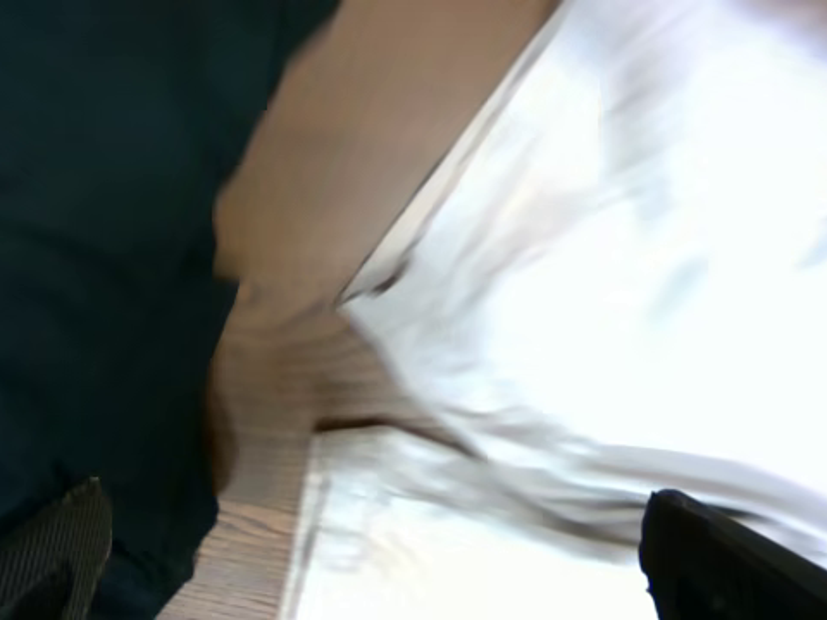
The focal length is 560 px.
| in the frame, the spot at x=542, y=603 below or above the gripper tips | below |
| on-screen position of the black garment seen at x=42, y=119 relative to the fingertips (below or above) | above |
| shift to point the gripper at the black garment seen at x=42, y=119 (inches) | left 6.0, up 1.6 |
